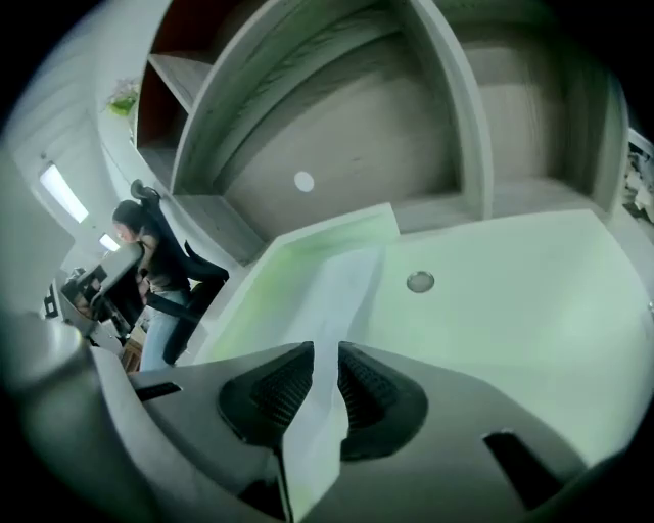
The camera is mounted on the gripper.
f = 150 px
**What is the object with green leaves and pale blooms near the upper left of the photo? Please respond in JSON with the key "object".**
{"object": "plant"}

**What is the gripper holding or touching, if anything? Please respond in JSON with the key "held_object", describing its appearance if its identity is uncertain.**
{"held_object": "a thin, flexible, whitish strip or flap"}

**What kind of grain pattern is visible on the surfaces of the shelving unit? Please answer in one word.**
Wood

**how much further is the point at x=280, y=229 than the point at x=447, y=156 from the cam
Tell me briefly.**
29.5 cm.

